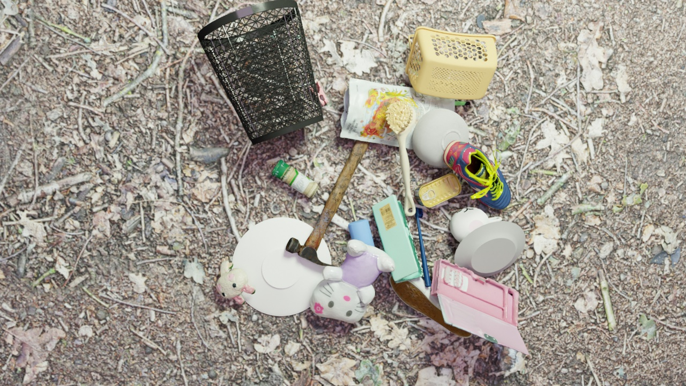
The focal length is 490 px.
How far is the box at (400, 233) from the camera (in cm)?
109.4
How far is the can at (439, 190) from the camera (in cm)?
114.5
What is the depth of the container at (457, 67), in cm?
111.9
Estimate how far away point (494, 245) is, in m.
1.121
